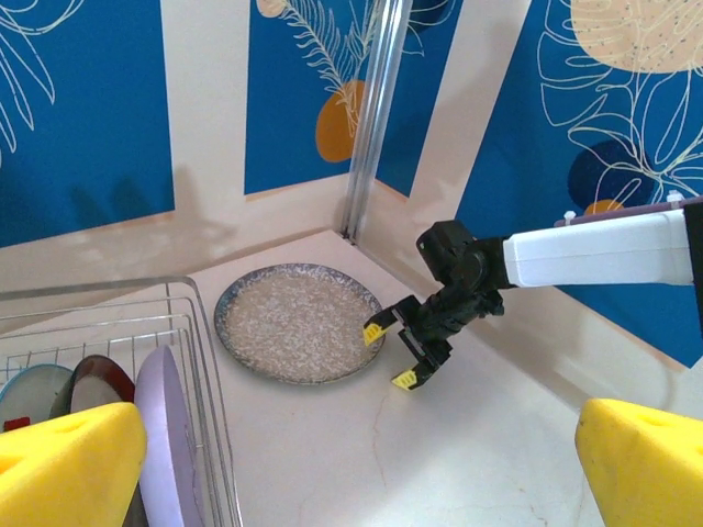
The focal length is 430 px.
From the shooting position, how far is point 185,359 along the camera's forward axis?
60.0 cm

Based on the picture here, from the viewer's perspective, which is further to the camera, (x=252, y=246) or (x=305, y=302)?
(x=252, y=246)

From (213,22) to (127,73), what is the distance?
132 mm

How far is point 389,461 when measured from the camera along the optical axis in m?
0.535

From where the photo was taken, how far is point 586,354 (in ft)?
2.263

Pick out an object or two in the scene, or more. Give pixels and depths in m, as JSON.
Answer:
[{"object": "metal corner post", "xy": [374, 115], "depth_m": 0.844}, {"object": "speckled plate", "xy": [297, 321], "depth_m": 0.689}, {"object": "rack", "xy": [192, 329], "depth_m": 0.648}, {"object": "lilac plate", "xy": [163, 434], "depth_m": 0.303}]

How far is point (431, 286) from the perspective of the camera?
0.895 m

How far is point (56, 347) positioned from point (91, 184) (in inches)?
8.81

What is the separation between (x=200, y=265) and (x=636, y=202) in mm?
694

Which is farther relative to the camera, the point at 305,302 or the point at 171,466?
the point at 305,302

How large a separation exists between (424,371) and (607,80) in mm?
454

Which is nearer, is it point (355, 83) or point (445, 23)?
point (445, 23)

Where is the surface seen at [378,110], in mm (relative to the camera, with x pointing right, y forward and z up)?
(51, 837, 296)

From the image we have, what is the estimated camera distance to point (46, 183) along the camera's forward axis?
543mm

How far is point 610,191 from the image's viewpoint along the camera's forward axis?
1.967ft

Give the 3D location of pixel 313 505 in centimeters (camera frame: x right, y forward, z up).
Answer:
(-4.3, 47.7, -27.0)

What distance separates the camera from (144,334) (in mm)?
623

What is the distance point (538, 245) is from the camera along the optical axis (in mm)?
413
